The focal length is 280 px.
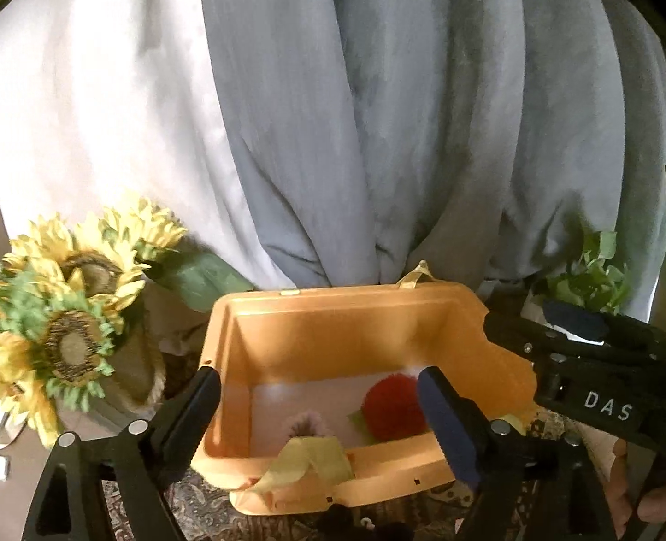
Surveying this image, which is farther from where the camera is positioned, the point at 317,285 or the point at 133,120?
the point at 317,285

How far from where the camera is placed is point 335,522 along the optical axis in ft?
0.600

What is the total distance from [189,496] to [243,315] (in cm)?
21.7

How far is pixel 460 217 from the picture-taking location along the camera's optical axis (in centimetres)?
28.4

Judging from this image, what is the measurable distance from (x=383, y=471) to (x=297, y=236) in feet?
0.976

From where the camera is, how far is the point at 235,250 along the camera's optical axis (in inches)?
12.82

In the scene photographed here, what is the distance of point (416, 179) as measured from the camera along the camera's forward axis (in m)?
0.303

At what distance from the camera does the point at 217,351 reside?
0.715ft

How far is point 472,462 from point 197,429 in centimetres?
8.8

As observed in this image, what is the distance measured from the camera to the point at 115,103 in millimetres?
186

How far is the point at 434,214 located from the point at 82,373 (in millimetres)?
361

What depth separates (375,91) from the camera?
0.233 m

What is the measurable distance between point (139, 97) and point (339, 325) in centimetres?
32.3

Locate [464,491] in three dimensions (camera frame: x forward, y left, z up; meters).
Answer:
(0.221, -0.154, -0.244)

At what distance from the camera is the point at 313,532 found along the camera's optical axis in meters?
0.186

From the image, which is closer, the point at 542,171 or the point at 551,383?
the point at 551,383

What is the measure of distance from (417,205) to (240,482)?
1.056 ft

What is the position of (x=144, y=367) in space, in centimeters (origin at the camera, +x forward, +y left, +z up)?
(21.6, 18.1, -9.0)

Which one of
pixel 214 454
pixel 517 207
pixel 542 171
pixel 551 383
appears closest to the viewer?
pixel 551 383

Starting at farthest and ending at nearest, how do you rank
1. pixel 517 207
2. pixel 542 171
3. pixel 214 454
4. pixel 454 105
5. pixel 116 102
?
pixel 517 207
pixel 542 171
pixel 454 105
pixel 116 102
pixel 214 454

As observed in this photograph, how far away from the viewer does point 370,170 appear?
283mm

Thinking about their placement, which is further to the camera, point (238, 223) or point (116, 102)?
point (238, 223)

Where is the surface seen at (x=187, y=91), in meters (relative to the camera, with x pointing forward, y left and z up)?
(0.243, 0.159, 0.207)
